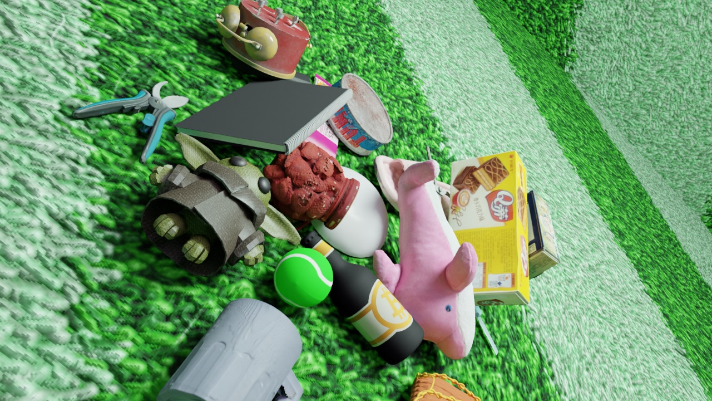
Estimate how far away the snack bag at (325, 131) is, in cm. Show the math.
Edge pixels: (315, 74), (335, 157)
Real size ≈ 13.8 cm
Size in the image = √((335 − 315)² + (157 − 74)²) = 85 px
Focal length ≈ 510 px
Depth = focal length × real size ÷ size in the image = 510 × 13.8 ÷ 85 = 82.8 cm
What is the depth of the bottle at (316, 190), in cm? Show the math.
Edge pixels: (275, 157), (344, 216)
Real size ≈ 11.1 cm
Size in the image = √((344 − 275)² + (216 − 157)²) = 91 px
Depth = focal length × real size ÷ size in the image = 510 × 11.1 ÷ 91 = 62.2 cm
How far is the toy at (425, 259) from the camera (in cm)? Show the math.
Edge pixels: (433, 160), (426, 340)
Real size ≈ 23.9 cm
Size in the image = √((433 − 426)² + (340 − 160)²) = 180 px
Depth = focal length × real size ÷ size in the image = 510 × 23.9 ÷ 180 = 67.7 cm
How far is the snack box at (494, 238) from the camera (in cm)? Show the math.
Edge pixels: (484, 156), (489, 305)
Real size ≈ 23.0 cm
Size in the image = √((489 − 484)² + (305 − 156)²) = 149 px
Depth = focal length × real size ÷ size in the image = 510 × 23.0 ÷ 149 = 78.7 cm
